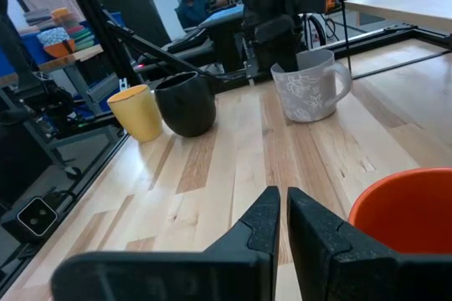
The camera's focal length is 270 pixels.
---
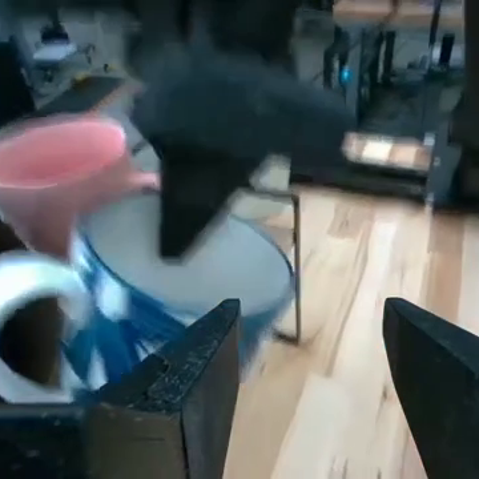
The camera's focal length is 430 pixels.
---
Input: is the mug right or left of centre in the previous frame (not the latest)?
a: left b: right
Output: b
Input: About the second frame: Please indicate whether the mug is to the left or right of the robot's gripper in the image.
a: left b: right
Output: a
